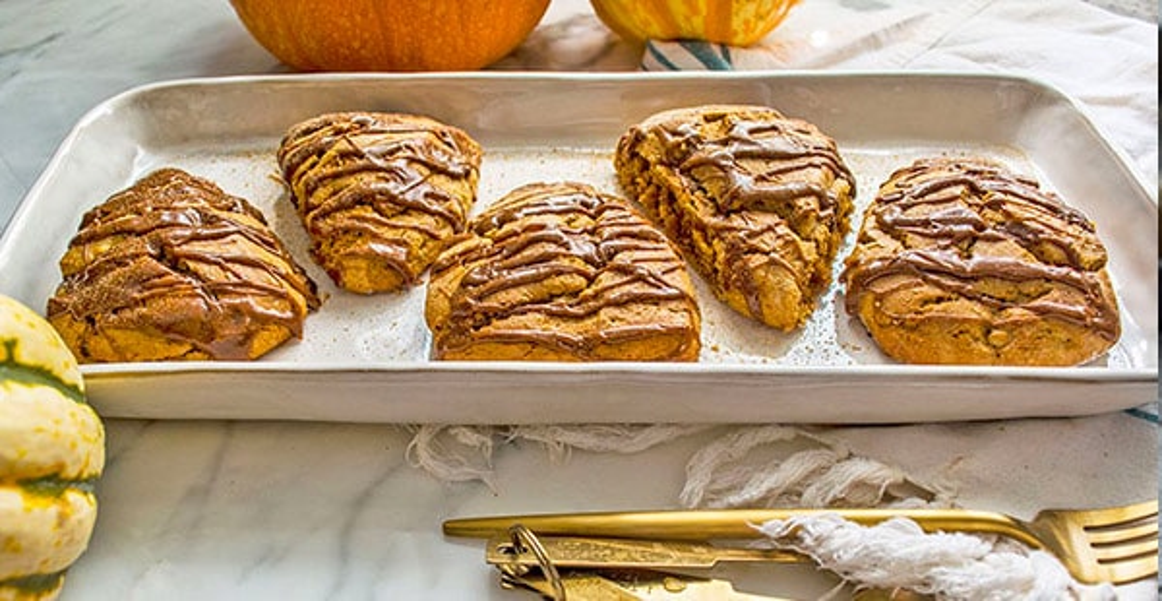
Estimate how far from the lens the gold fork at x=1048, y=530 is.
Close to 0.47m.
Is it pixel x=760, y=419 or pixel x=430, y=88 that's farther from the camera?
Pixel x=430, y=88 is the farther one.
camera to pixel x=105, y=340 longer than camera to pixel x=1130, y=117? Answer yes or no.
No
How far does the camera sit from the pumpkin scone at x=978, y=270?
It's 0.52m away.
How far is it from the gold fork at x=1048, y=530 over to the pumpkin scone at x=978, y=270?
0.09m or so.
